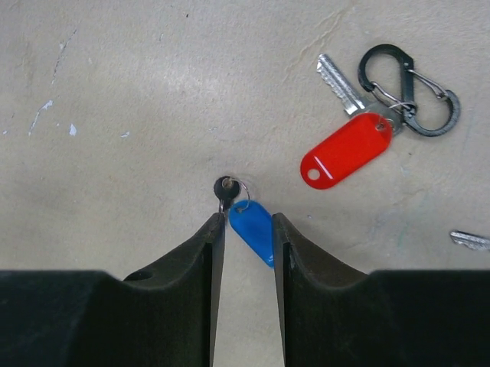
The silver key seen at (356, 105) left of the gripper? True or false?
false
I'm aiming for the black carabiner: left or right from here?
I'd say right.
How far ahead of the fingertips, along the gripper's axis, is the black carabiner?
1.7 in from the fingertips.
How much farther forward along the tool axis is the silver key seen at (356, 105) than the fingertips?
1.6 in more.
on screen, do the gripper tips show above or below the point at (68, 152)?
The gripper tips appear below the point at (68, 152) in the image.
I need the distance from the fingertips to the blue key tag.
Around 0.7 in, I'd say.
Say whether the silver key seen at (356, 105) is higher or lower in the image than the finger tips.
The silver key seen at (356, 105) is higher in the image.
